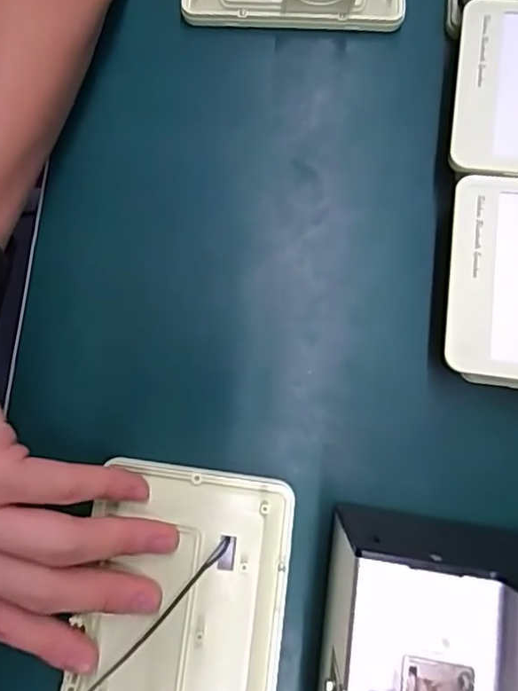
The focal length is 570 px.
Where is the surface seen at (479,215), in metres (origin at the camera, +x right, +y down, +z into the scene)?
(0.111, -0.066, 0.280)

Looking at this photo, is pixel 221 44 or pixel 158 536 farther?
pixel 221 44

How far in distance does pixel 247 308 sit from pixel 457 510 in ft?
0.48

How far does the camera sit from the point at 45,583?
0.867ft

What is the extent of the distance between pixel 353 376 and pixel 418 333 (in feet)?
0.13

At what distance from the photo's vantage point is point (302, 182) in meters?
0.32

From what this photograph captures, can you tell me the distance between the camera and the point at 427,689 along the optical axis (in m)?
0.23

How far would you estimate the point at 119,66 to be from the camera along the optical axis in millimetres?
306

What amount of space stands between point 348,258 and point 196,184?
0.10m

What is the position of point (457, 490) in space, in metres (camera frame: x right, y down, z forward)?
(0.100, 0.070, 0.309)

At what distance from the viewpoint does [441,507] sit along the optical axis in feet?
1.01

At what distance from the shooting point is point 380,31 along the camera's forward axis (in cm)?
31.7

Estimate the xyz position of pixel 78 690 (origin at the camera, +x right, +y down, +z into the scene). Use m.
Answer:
(-0.082, 0.152, 0.291)

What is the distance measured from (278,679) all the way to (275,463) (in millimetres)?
97

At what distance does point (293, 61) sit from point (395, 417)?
21.2 cm

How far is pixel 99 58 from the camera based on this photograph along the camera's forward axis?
0.989 ft

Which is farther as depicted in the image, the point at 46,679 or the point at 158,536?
the point at 46,679

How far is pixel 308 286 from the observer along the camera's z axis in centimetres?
31.3

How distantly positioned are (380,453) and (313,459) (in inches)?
1.35

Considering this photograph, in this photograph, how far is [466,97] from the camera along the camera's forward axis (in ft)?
0.92
